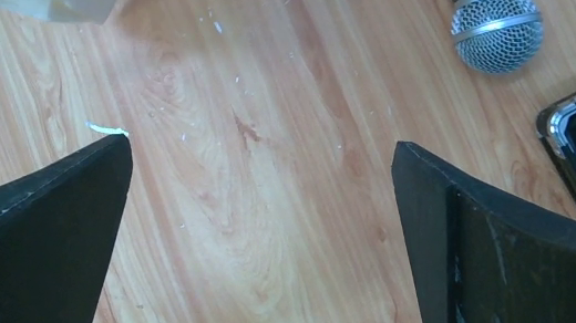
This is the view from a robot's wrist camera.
(1) What's the sideways correction so the jaws line up with the glittery microphone at <496, 18> in cm? Leave out the unit. Count right as positive.
Solution: 12.6
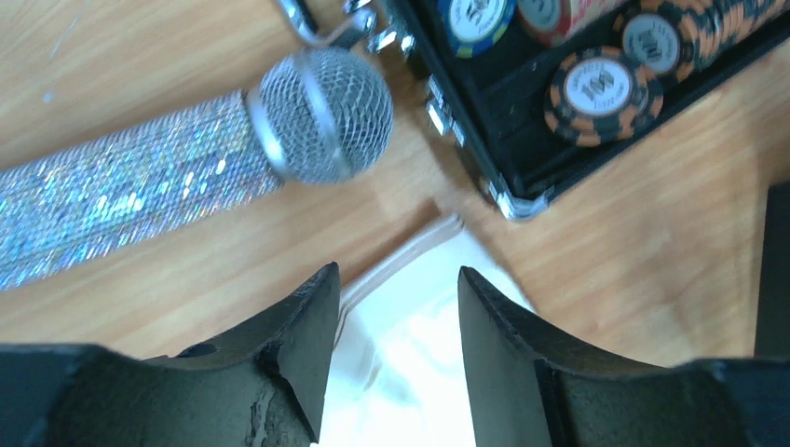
(2) What's the sideways correction so the jaws line up with the glittery microphone at <129, 185> in cm? Leave out the unit. Count right as positive.
Solution: -9.0
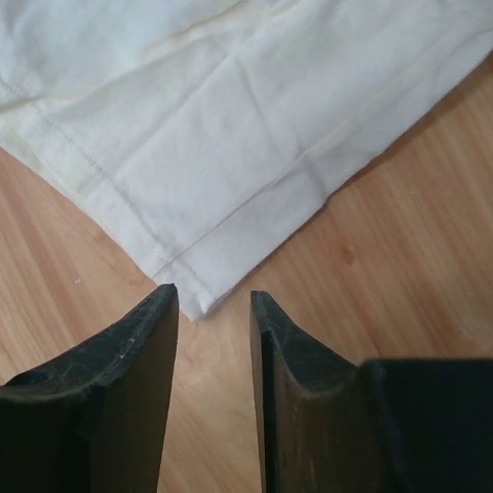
(3) What's the sideways correction so the jaws line up with the cloth at <196, 112> in cm? Leave out the unit. Count right as positive.
Solution: -1.0
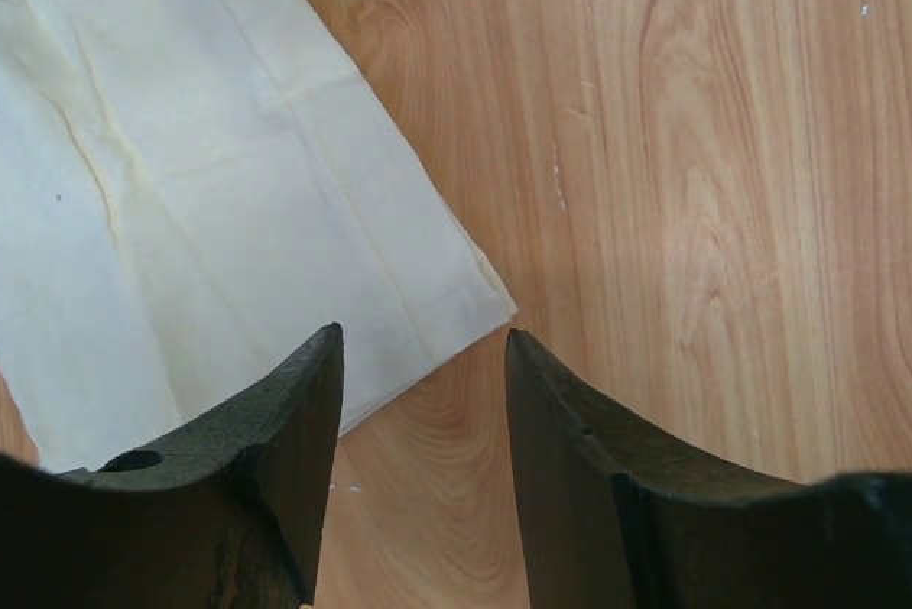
(4) What's the sideways correction so the jaws line up with the cloth at <156, 159> in cm? Leave out the unit. Use signs: + is right.
Solution: -8.8
